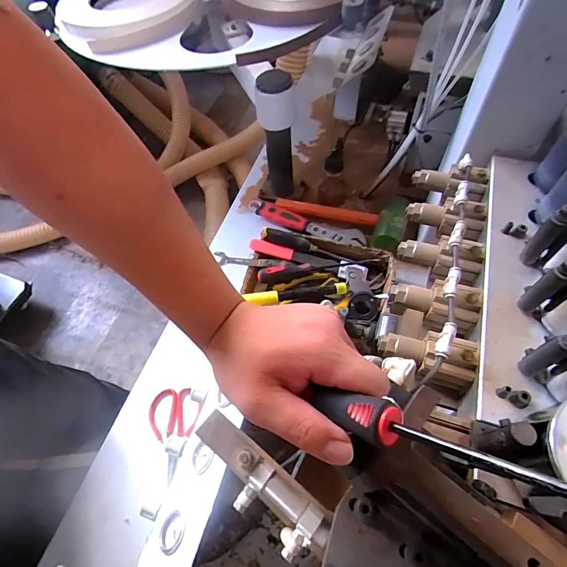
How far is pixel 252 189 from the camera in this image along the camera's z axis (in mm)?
966

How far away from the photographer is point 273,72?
2.292 ft

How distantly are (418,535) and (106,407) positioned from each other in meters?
0.78

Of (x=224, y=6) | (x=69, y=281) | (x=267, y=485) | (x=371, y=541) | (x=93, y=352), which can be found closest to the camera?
(x=371, y=541)

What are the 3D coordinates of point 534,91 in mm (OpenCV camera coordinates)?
(348, -266, 495)

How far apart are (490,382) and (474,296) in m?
0.11

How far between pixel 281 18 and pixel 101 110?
71.3 centimetres

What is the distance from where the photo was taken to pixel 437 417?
0.37 meters

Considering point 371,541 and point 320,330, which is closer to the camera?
point 320,330

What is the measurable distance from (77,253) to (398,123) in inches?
57.75

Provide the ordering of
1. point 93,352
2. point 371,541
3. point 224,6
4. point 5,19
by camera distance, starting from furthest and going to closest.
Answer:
point 93,352
point 224,6
point 371,541
point 5,19

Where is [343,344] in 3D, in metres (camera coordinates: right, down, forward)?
(0.038, 0.039, 0.228)

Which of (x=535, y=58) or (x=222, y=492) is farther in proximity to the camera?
(x=222, y=492)

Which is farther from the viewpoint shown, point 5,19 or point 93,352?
point 93,352

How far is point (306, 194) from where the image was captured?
929 millimetres

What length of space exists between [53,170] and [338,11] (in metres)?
0.76

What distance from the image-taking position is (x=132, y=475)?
62.6 centimetres

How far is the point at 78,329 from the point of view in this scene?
1411 mm

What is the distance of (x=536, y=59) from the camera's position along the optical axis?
447 millimetres

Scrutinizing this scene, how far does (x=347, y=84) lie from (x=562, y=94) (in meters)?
0.67

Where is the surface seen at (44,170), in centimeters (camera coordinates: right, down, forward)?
(-13.6, -6.5, 20.4)

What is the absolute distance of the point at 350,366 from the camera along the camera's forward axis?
221mm

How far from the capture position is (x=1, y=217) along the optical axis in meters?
1.84
